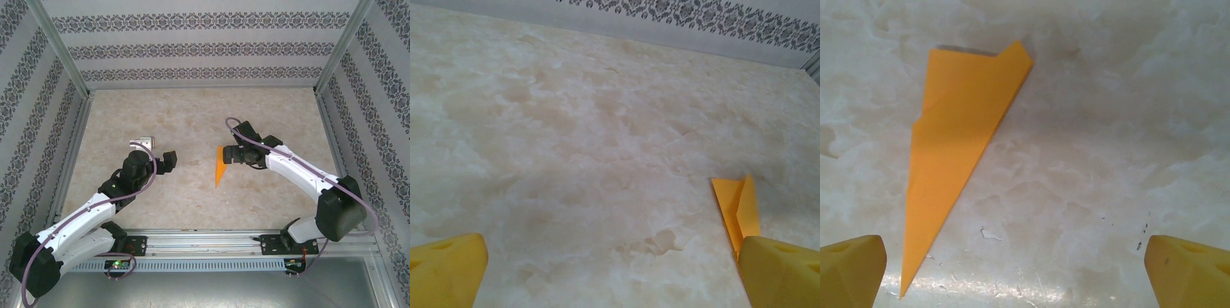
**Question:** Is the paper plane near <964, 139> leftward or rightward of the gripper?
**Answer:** left

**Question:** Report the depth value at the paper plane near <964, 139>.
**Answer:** about 19.8 centimetres

